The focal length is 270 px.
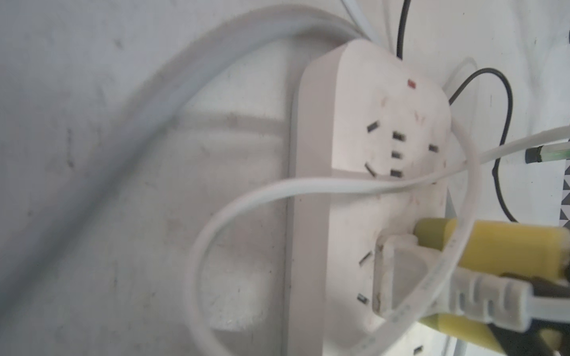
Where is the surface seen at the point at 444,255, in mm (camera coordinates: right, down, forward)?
(52, 24, 82)

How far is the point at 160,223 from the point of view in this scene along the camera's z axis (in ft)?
0.267

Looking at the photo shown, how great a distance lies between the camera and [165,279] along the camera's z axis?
0.082 m

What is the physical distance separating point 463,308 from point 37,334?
118 millimetres

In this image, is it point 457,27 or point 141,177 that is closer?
point 141,177

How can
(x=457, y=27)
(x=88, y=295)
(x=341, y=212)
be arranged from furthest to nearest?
(x=457, y=27)
(x=341, y=212)
(x=88, y=295)

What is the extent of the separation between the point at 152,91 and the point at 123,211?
32 millimetres

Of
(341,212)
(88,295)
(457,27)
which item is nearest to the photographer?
(88,295)

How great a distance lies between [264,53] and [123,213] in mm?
68

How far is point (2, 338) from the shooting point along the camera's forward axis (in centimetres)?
6.2

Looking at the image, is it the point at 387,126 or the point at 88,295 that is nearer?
the point at 88,295

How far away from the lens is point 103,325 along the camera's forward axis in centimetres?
7.3

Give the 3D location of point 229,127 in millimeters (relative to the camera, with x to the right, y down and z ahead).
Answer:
(-18, -15, 94)

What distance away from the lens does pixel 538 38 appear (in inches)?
12.99

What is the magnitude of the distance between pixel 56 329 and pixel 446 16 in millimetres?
250

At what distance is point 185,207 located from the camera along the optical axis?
0.086m

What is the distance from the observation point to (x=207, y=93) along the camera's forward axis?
0.090 metres

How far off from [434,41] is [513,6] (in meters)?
0.179

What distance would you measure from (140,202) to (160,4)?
5.3 cm

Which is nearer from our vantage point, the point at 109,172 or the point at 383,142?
the point at 109,172

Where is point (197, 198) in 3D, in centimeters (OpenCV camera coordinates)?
(-2.8, 0.7, 8.8)

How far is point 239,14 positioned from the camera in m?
0.096

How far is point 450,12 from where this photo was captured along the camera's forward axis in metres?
0.192
